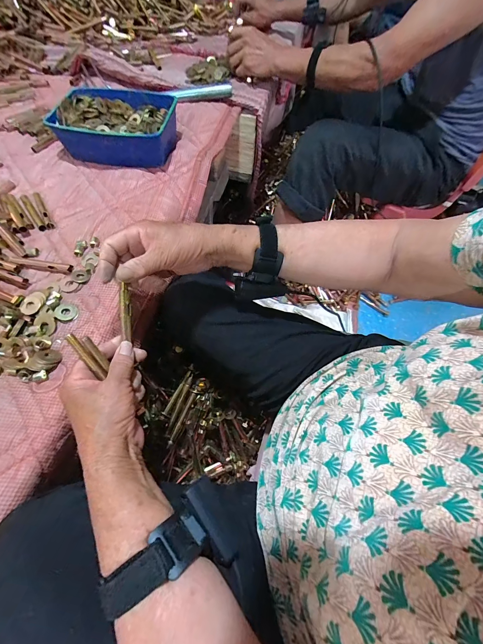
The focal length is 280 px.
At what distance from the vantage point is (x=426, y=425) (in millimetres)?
232

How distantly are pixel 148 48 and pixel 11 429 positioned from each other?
3.172 ft

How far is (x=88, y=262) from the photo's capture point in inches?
15.67

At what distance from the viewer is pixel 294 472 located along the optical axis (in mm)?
291

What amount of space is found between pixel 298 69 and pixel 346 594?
0.950 metres

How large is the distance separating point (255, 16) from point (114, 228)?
98.6 cm

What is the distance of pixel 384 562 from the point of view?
0.173 meters

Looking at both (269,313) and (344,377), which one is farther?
(269,313)

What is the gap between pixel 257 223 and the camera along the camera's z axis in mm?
351

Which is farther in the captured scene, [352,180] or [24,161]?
[352,180]

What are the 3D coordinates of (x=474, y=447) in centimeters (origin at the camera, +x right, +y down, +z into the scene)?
(16.7, 9.0, 19.8)

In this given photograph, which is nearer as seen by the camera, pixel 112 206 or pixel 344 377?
pixel 344 377

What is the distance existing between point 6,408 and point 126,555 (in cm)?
21.5

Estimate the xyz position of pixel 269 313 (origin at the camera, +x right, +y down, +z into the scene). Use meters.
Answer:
(0.044, -0.012, 0.427)

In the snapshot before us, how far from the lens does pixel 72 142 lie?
482mm

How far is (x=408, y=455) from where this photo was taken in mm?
222

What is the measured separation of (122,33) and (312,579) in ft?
4.038

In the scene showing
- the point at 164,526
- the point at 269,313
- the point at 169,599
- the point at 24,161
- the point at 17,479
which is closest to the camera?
the point at 169,599

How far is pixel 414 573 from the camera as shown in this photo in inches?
6.34

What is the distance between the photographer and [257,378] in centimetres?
41.4

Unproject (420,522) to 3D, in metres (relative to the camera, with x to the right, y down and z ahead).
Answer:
(0.117, 0.130, 0.180)

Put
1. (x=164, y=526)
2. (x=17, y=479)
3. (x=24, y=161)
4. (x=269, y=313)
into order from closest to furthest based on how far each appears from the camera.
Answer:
(x=164, y=526)
(x=17, y=479)
(x=269, y=313)
(x=24, y=161)

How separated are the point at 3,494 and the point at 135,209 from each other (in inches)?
15.85
